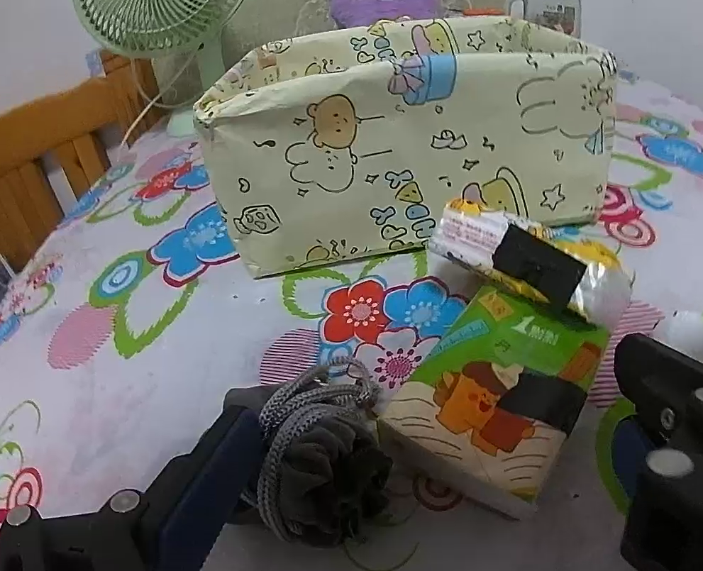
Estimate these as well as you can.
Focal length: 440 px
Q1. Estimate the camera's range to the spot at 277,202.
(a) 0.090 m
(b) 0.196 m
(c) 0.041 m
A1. (b) 0.196 m

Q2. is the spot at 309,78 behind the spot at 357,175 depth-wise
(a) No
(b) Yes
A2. (a) No

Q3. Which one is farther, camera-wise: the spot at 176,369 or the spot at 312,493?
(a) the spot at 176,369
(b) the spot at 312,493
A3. (a) the spot at 176,369

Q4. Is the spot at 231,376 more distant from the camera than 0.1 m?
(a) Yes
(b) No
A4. (a) Yes

